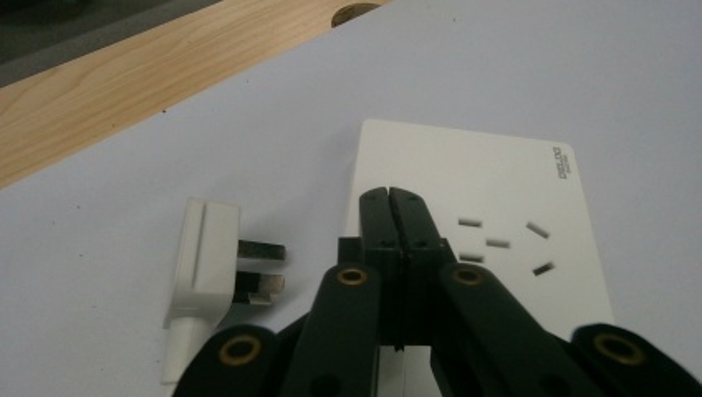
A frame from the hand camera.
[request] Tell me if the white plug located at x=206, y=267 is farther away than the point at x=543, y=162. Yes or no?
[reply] No
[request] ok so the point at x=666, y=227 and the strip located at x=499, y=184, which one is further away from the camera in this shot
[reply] The point at x=666, y=227
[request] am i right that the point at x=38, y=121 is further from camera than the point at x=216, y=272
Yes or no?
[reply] Yes
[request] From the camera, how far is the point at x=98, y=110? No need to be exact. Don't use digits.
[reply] Twenty centimetres
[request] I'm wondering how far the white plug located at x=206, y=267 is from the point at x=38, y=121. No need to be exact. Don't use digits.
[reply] Seventeen centimetres
